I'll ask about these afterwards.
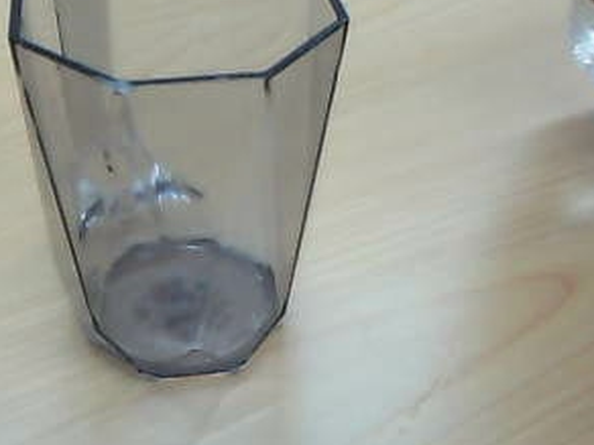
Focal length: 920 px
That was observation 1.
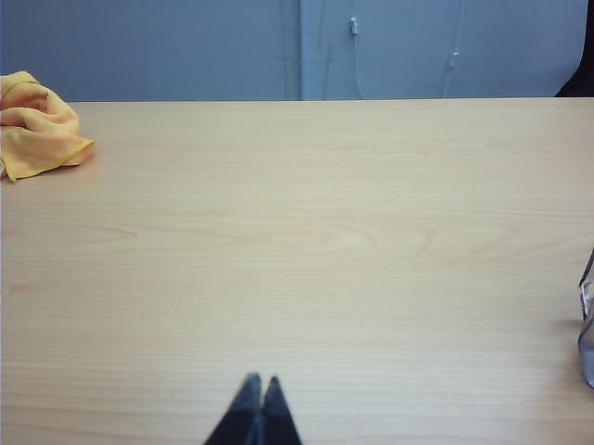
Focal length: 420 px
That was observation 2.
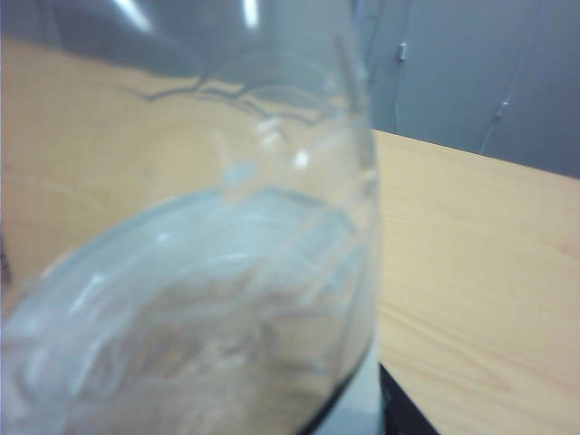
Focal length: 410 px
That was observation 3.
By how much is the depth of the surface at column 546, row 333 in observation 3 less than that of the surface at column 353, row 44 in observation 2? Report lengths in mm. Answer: 1413 mm.
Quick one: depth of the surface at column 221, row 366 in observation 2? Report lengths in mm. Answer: 259 mm.
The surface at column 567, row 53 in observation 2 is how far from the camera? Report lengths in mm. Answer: 1665 mm.
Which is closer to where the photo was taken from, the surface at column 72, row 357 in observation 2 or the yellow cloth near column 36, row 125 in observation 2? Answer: The surface at column 72, row 357 in observation 2.
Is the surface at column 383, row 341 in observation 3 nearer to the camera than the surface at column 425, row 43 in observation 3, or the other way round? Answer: The surface at column 383, row 341 in observation 3.
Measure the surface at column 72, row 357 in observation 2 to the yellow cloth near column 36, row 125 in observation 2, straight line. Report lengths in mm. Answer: 329 mm.
